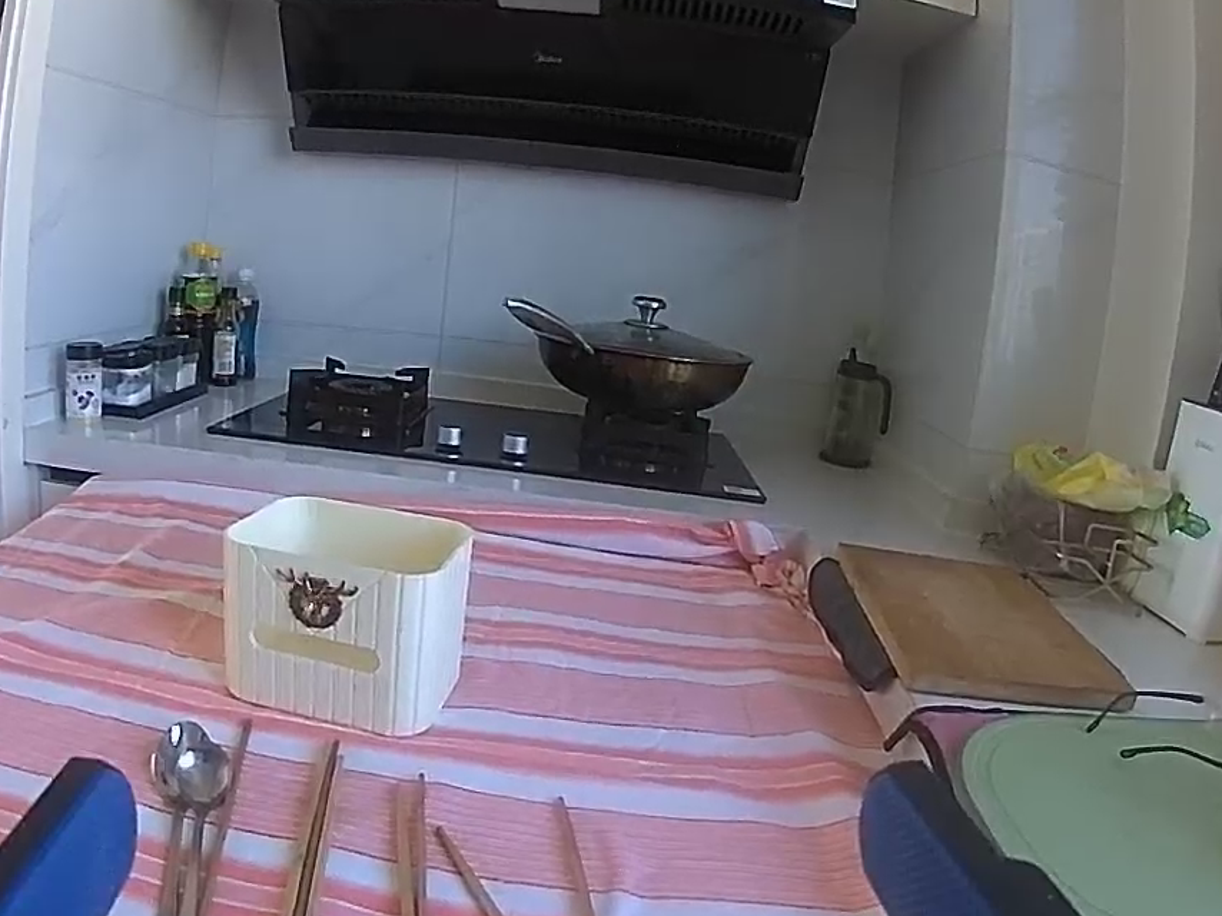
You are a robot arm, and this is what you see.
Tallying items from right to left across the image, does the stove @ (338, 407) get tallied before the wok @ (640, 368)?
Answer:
no
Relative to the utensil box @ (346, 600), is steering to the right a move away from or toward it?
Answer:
away from
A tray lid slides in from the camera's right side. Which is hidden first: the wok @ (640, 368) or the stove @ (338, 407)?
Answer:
the wok
